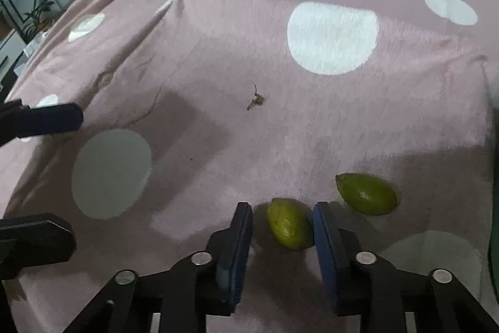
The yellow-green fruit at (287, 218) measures 1.8 cm across.
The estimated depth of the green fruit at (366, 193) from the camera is 11.8 cm.
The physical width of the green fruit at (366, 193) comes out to 1.9 cm.
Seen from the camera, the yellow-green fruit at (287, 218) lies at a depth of 11.5 cm.
